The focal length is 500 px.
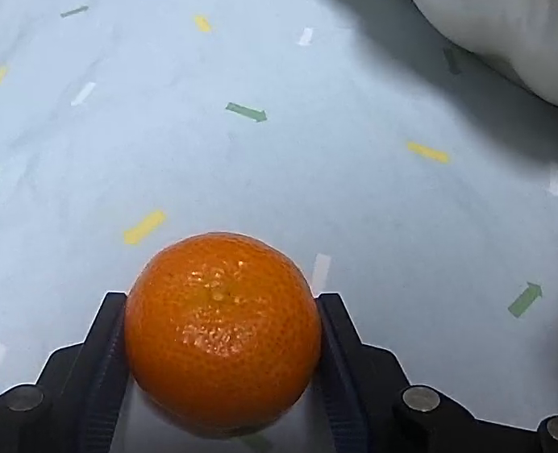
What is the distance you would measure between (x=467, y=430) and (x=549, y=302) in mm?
82

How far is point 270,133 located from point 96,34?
0.342 ft

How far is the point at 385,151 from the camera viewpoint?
6.55 inches

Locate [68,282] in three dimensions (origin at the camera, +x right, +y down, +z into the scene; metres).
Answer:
(-0.061, 0.017, 0.134)

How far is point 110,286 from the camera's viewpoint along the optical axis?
0.13m

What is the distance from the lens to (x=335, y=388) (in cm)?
9.4

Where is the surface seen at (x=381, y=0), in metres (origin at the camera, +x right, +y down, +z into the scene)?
(0.053, -0.109, 0.222)

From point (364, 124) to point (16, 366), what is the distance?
13.8 centimetres

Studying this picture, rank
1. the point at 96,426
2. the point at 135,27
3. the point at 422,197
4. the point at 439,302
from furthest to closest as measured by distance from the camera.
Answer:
the point at 135,27
the point at 422,197
the point at 439,302
the point at 96,426

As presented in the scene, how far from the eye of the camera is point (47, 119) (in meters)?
0.17

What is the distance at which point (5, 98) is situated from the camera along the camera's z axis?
178mm

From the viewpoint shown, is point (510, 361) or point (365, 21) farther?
point (365, 21)

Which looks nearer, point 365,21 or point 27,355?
point 27,355

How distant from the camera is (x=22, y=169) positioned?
15.7cm

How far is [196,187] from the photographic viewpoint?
0.511ft

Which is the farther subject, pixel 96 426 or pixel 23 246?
pixel 23 246

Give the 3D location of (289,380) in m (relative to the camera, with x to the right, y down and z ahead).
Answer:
(0.003, 0.031, 0.098)

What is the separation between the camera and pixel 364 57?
0.639 ft

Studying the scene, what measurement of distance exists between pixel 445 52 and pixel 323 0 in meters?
0.06

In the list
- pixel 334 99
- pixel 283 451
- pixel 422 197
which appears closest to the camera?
pixel 283 451

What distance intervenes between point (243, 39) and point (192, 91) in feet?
0.13

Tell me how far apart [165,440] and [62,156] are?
10.4 cm

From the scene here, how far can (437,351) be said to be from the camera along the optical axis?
127 mm
